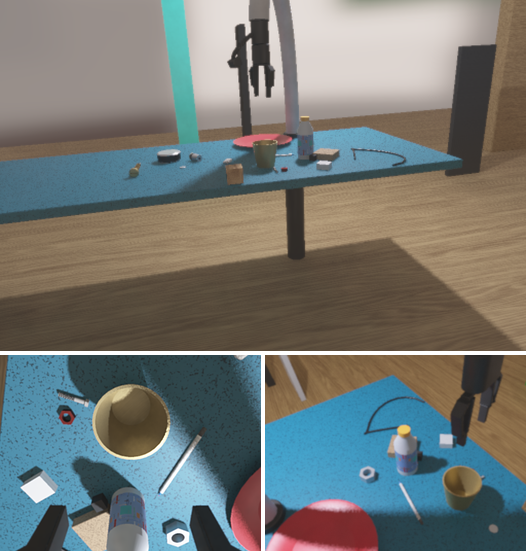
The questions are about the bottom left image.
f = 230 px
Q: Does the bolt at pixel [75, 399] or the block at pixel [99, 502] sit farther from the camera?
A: the block
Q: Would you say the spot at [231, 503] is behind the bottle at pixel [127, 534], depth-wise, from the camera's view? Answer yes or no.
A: yes
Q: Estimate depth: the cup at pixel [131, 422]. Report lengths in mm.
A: roughly 333 mm
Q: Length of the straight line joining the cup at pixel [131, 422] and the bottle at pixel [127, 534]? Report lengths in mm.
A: roughly 154 mm
